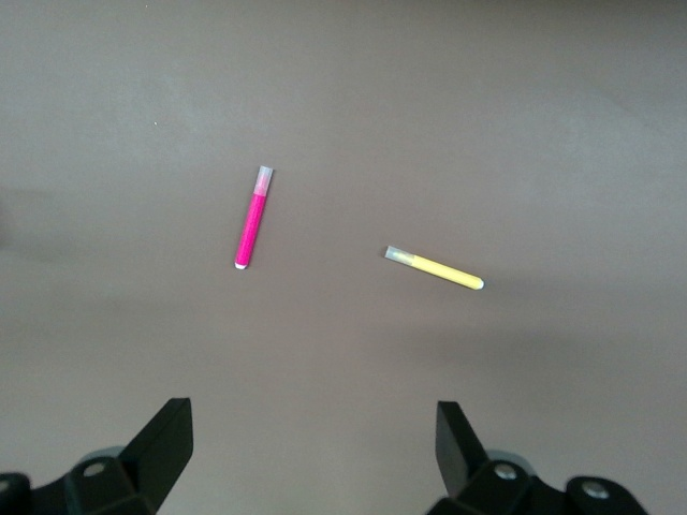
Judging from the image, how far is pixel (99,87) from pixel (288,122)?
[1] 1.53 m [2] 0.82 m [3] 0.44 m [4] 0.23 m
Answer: [4]
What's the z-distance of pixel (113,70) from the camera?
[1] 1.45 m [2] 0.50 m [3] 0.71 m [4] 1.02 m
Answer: [2]
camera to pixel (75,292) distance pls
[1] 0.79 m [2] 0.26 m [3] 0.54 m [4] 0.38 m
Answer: [3]
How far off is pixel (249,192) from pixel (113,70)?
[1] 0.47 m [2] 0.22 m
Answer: [2]
